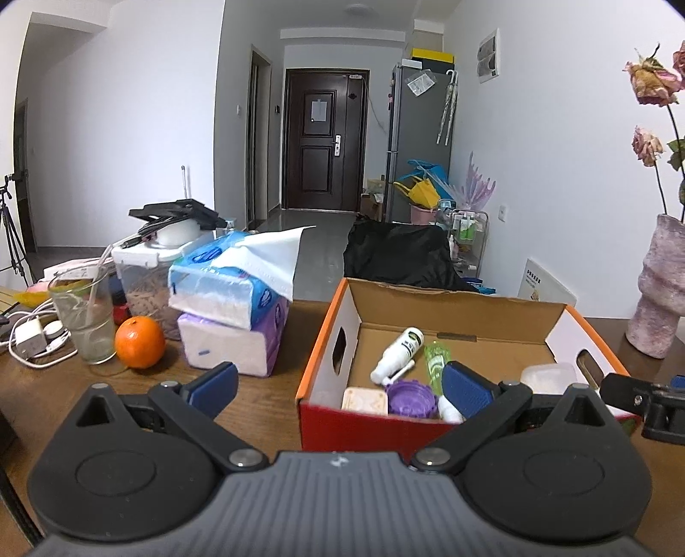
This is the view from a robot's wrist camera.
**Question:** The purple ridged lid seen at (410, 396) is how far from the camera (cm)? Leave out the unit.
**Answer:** 27.7

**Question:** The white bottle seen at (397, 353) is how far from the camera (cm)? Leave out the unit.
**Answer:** 33.9

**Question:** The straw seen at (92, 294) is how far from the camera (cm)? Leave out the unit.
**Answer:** 29.0

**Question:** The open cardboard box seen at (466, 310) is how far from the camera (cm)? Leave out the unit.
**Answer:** 40.1

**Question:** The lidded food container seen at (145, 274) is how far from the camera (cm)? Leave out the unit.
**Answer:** 33.1

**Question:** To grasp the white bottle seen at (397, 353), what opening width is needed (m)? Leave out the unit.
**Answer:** 0.035

